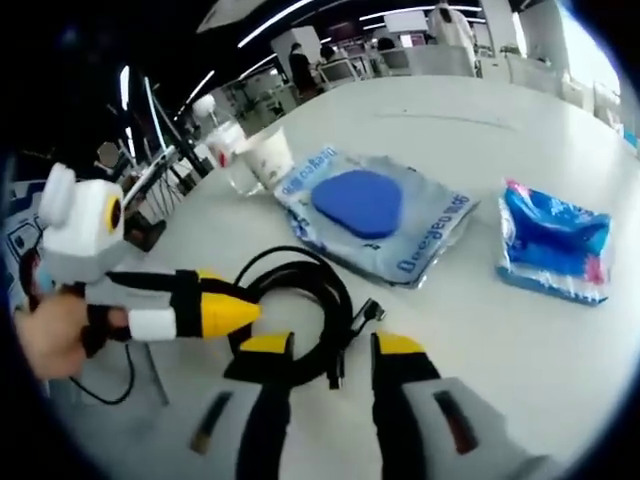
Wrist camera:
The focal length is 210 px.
depth order the point at column 217, row 256 vs the point at column 336, row 257 - farther	The point at column 217, row 256
the point at column 265, row 81 camera depth	3847 millimetres
the point at column 482, row 327 camera distance	98 millimetres
est. distance the point at column 168, row 119 to the point at column 348, row 378	798 millimetres
the point at column 391, row 119 vs the point at column 168, row 119 nearer	The point at column 391, row 119
the point at column 348, row 378 distance to camera	111 millimetres
